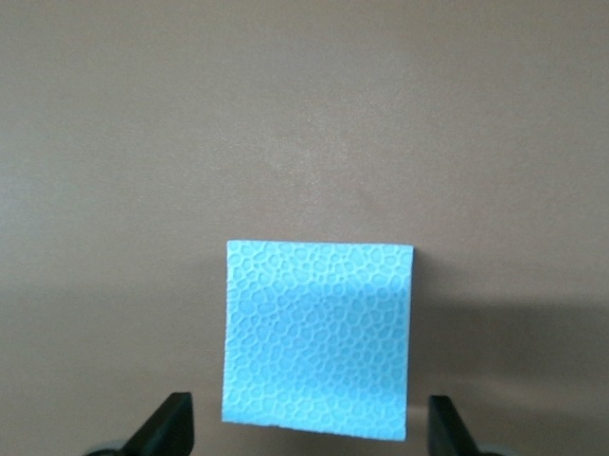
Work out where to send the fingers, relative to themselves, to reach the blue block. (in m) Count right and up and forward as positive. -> 0.004, 0.046, -0.032
